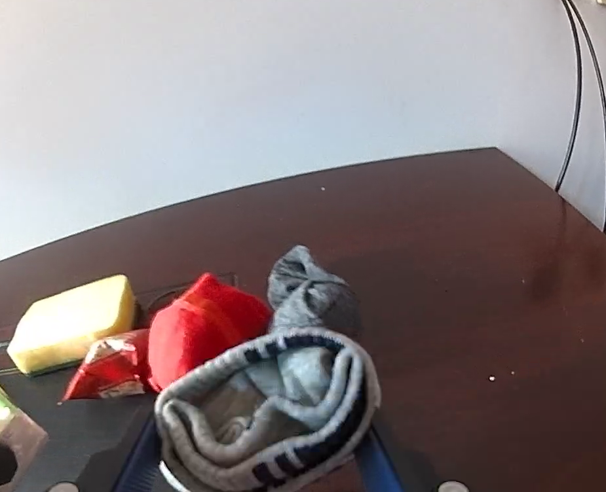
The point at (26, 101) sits 381 millimetres from the camera.
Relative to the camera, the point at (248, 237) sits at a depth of 369 millimetres.
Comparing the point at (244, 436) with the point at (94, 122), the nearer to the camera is the point at (244, 436).
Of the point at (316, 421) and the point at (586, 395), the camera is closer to the point at (316, 421).
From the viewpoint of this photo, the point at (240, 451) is 86 millimetres away.
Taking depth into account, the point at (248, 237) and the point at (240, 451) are 290 millimetres apart.
